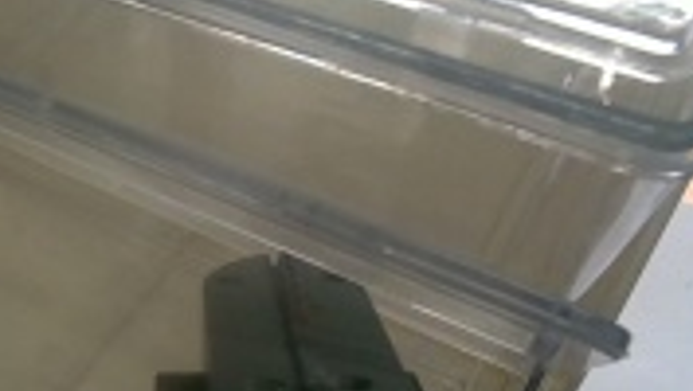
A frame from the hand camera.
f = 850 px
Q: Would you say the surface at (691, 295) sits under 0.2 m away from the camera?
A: Nope.
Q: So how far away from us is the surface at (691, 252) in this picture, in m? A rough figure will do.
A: I'd say 0.35 m.
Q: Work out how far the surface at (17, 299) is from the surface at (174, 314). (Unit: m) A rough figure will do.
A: Roughly 0.06 m.
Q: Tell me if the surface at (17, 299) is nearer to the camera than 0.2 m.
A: Nope.
